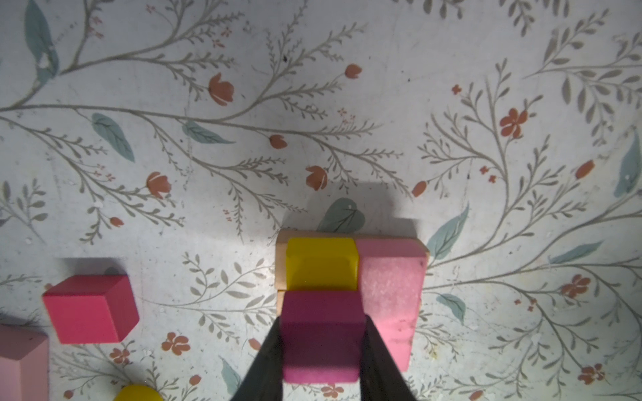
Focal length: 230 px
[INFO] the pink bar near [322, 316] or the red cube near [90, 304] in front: the pink bar
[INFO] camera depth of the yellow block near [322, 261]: 3.6 inches
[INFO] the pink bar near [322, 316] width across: 1.1 inches
